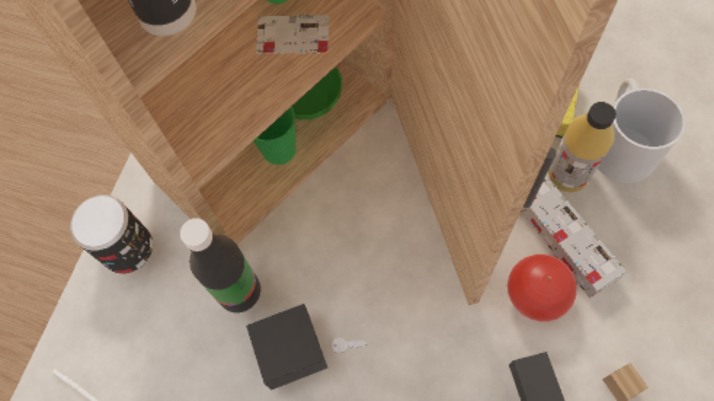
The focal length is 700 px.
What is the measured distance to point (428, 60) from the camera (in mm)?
722

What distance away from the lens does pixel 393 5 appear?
81.5cm

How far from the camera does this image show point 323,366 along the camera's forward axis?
86.7cm

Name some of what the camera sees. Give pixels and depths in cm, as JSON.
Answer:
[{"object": "box", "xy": [538, 390], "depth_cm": 83.4}, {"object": "bottle", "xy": [583, 147], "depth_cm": 84.9}, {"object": "block", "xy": [624, 382], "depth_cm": 83.0}]

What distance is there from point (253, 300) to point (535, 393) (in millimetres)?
361

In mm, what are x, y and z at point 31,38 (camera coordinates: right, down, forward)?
(-987, -491, 2040)

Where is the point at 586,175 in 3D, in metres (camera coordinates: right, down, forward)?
(0.295, -0.034, 0.910)

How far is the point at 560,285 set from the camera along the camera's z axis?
2.752 ft

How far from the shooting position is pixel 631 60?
1035mm

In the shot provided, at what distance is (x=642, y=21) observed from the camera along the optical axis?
1060 millimetres

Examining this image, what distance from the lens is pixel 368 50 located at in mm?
943

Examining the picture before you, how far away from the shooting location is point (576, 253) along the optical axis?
891 millimetres
